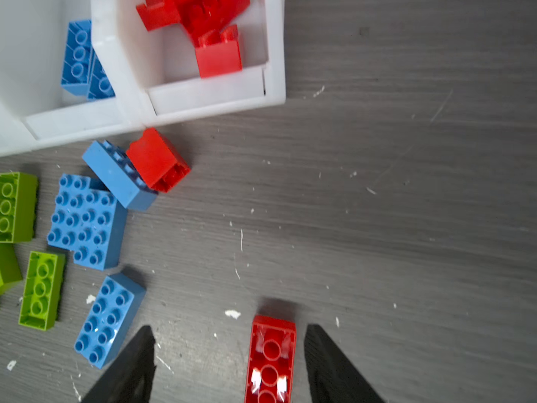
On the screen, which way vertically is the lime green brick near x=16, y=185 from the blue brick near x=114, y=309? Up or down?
Up.
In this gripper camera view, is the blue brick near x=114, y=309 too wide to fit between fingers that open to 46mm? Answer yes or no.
No.
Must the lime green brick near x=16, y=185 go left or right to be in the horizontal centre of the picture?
Right.
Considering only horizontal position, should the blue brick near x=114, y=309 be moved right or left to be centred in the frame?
Right.
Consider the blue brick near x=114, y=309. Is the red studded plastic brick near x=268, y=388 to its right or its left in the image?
Right.
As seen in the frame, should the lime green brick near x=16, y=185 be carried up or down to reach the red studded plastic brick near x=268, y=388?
Down.
